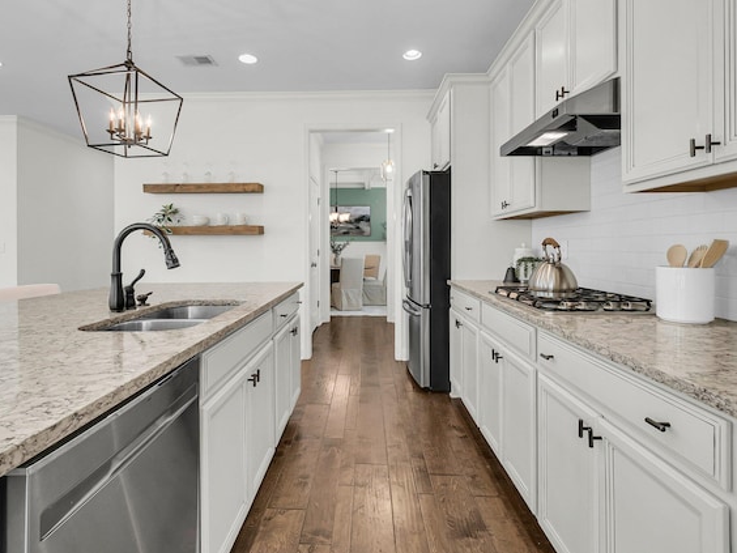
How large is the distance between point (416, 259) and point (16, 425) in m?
3.28

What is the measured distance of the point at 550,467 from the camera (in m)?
1.65

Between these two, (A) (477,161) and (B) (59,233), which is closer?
(A) (477,161)

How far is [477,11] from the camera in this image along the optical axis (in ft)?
10.2

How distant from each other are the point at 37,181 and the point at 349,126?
14.3ft

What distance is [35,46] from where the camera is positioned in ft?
11.7

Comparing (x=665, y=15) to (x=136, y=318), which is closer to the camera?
(x=665, y=15)

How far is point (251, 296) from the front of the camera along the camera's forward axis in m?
2.41

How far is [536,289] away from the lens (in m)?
2.26

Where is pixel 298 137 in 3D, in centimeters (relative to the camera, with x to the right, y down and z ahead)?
(-71, -139, 467)

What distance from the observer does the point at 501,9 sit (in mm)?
3108

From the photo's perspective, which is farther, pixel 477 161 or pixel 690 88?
pixel 477 161

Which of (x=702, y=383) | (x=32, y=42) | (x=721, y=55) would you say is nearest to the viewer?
(x=702, y=383)

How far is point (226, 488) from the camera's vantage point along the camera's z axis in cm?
152

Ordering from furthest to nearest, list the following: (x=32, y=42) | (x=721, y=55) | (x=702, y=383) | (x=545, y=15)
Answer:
(x=32, y=42)
(x=545, y=15)
(x=721, y=55)
(x=702, y=383)

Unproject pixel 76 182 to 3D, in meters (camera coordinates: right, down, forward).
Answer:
(-4.37, -1.41, 6.83)

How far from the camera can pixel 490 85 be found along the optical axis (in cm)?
354

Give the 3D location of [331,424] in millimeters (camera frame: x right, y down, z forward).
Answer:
(-240, 944, 2981)

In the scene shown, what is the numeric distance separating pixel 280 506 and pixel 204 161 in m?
3.66

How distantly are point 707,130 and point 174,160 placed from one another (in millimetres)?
4483

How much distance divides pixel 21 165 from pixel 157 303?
5.10 meters

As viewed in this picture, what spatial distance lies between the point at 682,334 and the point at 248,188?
388 centimetres

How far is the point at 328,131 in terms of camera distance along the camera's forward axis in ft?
15.4
